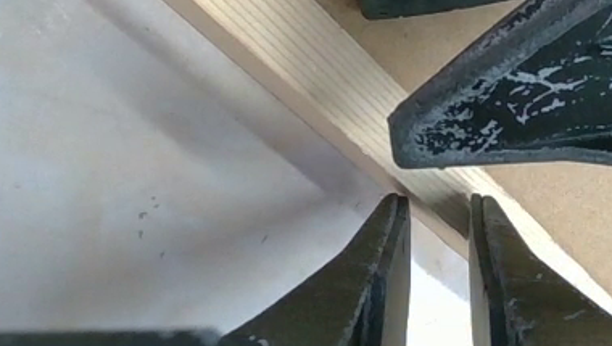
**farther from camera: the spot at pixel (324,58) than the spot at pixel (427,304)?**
nope

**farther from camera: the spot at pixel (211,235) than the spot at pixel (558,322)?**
yep

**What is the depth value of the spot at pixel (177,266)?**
It's 14.6 cm away.

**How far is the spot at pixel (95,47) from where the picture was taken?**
The spot at pixel (95,47) sits about 13.0 cm away.

